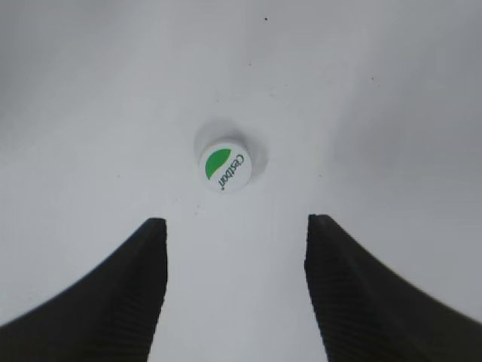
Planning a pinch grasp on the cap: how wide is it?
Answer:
2.7 centimeters
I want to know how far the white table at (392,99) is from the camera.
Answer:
20.4 centimeters
